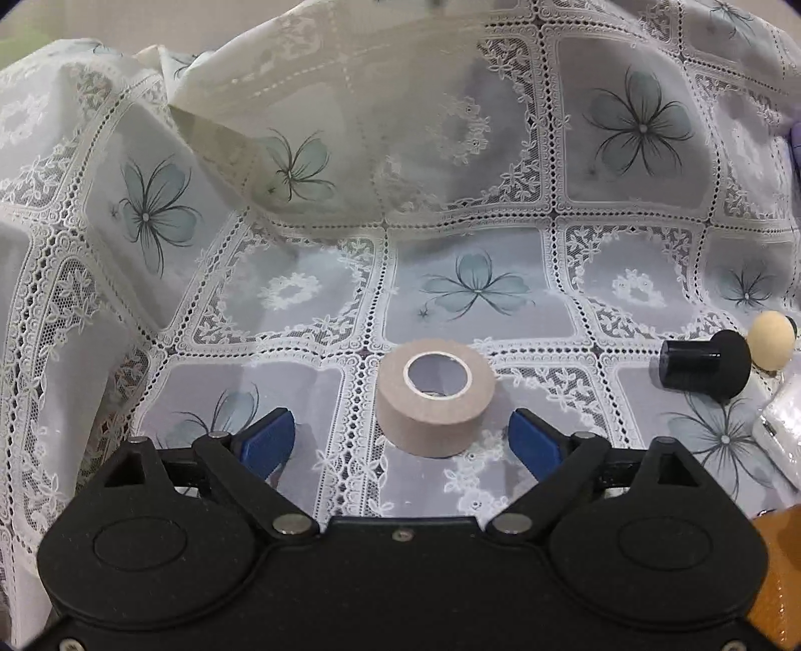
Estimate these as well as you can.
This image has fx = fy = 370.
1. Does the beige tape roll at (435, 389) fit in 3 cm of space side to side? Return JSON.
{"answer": false}
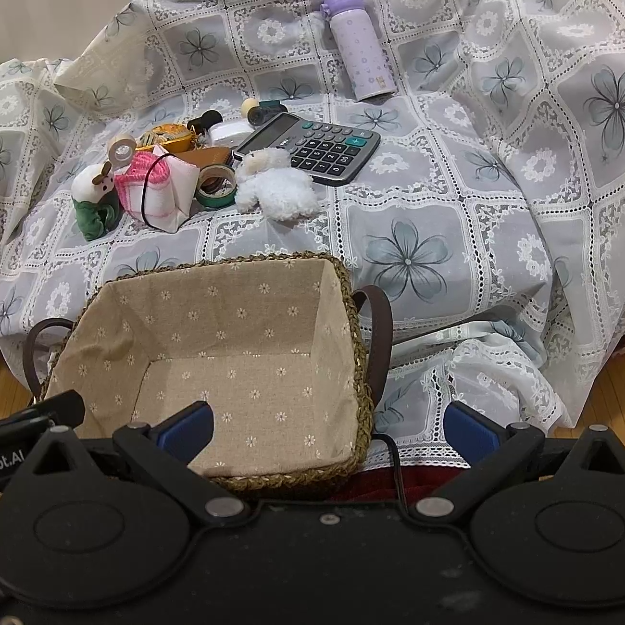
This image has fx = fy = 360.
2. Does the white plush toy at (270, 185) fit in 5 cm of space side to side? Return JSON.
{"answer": false}
